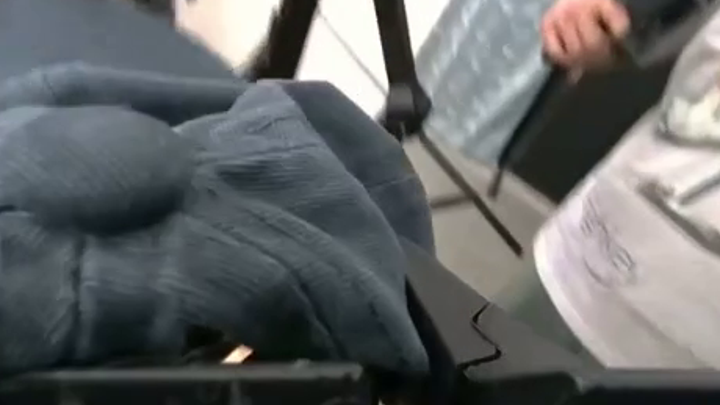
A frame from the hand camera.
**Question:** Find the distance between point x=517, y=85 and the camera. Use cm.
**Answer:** Somewhere near 250.0 centimetres.

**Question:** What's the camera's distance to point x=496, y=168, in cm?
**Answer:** Roughly 272.4 centimetres from the viewpoint.

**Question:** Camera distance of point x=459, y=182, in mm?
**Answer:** 2572 millimetres or so.

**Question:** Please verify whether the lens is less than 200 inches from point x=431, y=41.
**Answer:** yes

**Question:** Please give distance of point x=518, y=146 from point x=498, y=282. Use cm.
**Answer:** That's roughly 83.2 centimetres.

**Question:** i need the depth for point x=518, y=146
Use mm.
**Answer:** About 2618 millimetres.

